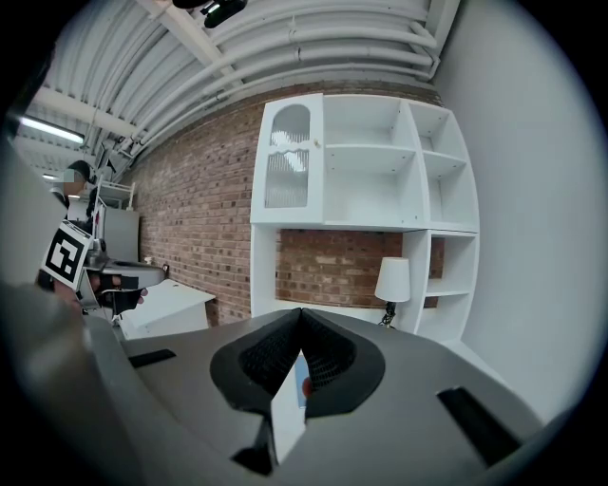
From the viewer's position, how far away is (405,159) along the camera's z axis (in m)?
0.52

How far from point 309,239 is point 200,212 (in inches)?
37.09

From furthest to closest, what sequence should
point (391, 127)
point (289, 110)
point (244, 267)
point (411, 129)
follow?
point (244, 267) > point (391, 127) > point (289, 110) > point (411, 129)

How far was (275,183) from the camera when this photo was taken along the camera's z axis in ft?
1.83

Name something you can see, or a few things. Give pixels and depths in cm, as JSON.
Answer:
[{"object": "lamp", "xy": [391, 280], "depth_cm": 52.7}]

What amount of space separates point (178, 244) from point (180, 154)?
39.81 inches

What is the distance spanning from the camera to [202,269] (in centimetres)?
103.7

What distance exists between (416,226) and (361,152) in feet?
1.22

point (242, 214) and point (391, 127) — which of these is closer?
point (391, 127)

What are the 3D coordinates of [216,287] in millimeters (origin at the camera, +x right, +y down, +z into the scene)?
(-692, 368, 1005)

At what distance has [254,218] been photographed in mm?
571

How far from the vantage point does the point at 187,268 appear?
1082 millimetres

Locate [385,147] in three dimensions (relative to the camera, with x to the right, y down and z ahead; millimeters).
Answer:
(326, -373, 471)

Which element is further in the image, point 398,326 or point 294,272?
point 294,272

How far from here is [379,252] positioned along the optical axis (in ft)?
2.49

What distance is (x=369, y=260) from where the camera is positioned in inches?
30.42

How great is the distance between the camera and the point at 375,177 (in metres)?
0.70

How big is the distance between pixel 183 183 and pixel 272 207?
1254 mm
